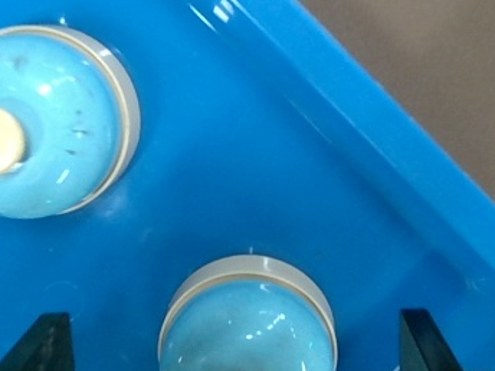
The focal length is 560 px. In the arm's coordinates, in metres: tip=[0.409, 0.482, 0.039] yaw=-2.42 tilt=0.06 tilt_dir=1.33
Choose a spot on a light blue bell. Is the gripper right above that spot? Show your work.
Light blue bell: at (248, 351)
Going straight down, the gripper lands at: (240, 296)
Gap right in the picture ≈ 0.004 m
Gap up in the picture ≈ -0.014 m
Picture right, in the arm's axes = (cos(yaw), sin(yaw)) = (cos(-2.42), sin(-2.42)) = (-0.751, -0.661)
Picture up, in the arm's axes = (-sin(yaw), cos(yaw)) = (0.661, -0.751)
Move = gap right × picture right + gap up × picture up = 0.004 × (-0.751, -0.661) + (-0.014) × (0.661, -0.751) = (-0.012, 0.008) m
Goal = tip + move = (0.409, 0.482) + (-0.012, 0.008) = (0.397, 0.490) m
Length of the move = √((-0.012)² + 0.008²) = 0.014 m
Lined up (within 0.02 m)? 0.014 < 0.02, so yes
